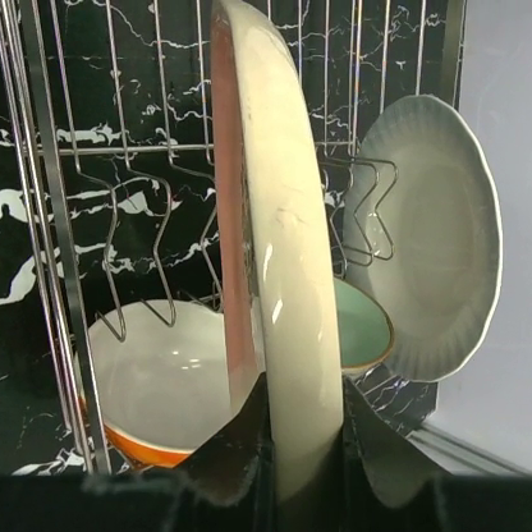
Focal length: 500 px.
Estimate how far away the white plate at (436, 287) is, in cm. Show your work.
Real size ≈ 19.8 cm
Edges: (423, 96), (423, 380)
Apparent size = 380 − 96 = 284 px
Distance = focal length × real size / apparent size = 500 × 19.8 / 284 = 34.9 cm
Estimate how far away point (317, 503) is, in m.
0.097
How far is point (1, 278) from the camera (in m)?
0.290
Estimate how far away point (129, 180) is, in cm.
33.1
